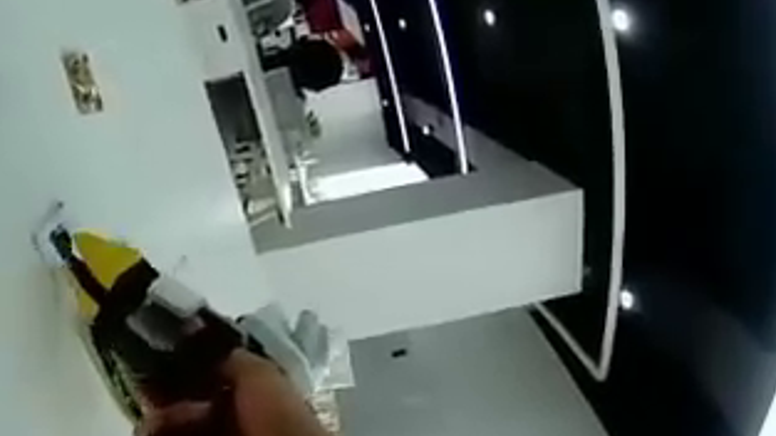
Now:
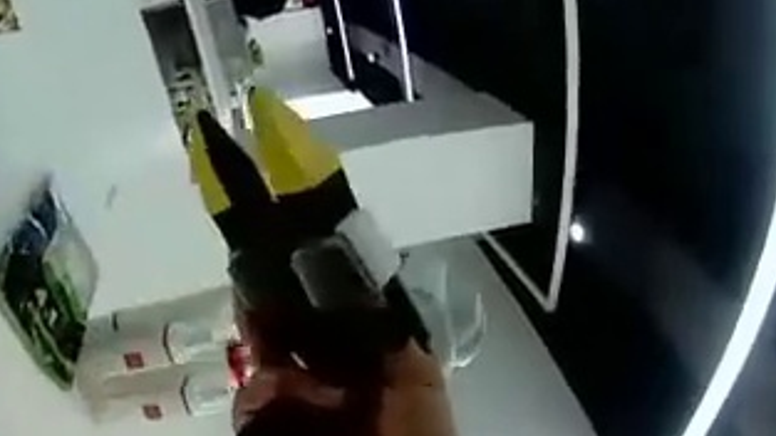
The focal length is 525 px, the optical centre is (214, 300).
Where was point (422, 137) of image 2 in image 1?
[476, 209]
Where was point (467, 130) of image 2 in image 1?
[518, 200]
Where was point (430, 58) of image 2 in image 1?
[482, 128]
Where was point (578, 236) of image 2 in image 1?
[628, 303]
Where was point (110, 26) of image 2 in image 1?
[179, 103]
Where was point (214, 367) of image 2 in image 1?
hidden
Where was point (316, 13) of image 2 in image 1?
[371, 84]
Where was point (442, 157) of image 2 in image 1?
[494, 228]
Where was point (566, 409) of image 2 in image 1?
out of view
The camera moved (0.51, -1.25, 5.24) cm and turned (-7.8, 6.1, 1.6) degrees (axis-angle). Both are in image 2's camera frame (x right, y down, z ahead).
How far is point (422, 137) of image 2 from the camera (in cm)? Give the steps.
In image 1: (476, 209)
Lens distortion: too large to triangulate
Estimated depth ≈ 264.1 cm
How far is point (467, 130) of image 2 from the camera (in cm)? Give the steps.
In image 1: (518, 200)
Lens distortion: too large to triangulate
Estimated depth ≈ 260.6 cm
